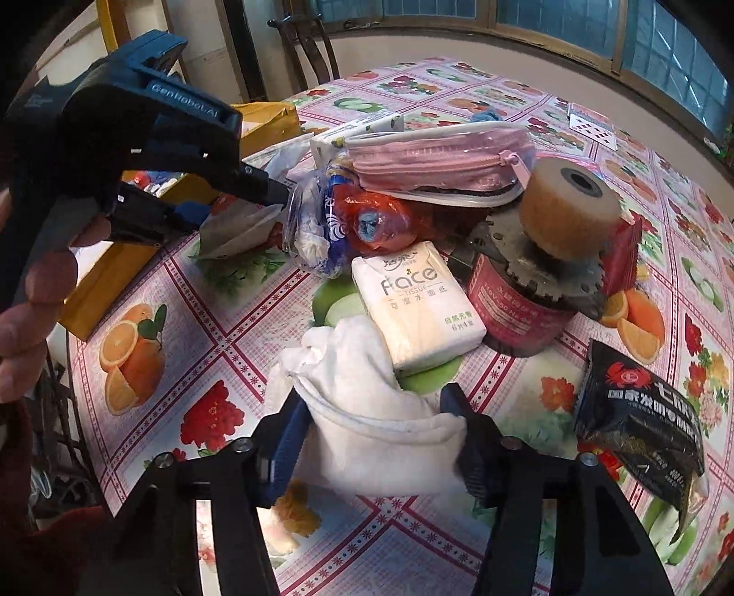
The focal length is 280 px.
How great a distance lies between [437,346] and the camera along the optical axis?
117 millimetres

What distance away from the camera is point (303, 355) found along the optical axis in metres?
0.125

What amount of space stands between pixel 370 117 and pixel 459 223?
113 mm

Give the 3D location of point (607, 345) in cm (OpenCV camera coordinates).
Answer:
(13.7, 2.5, 11.7)

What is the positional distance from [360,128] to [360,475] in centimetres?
20.1

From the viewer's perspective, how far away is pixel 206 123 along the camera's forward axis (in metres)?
0.087

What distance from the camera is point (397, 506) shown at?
9.5cm

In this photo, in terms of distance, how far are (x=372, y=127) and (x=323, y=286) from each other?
0.118m

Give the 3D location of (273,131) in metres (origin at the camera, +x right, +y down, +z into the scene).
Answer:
(-0.093, -0.169, 0.238)

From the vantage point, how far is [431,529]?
0.286 ft

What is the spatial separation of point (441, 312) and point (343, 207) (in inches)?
2.84

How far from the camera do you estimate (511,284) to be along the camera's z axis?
0.318ft

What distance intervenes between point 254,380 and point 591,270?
6.62 inches

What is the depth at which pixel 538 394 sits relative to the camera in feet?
0.382

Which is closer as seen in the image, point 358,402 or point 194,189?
point 358,402

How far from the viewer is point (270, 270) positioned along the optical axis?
0.578 ft

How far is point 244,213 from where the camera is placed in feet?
0.498

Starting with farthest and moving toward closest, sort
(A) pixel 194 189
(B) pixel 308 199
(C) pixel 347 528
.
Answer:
(A) pixel 194 189, (B) pixel 308 199, (C) pixel 347 528

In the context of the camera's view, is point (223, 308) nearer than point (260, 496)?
No

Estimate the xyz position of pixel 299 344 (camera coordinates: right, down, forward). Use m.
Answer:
(-0.036, 0.024, 0.145)

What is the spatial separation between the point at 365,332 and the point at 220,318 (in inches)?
3.83

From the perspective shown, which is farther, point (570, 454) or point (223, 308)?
point (223, 308)

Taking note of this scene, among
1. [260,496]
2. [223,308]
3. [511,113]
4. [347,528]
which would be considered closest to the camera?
[260,496]
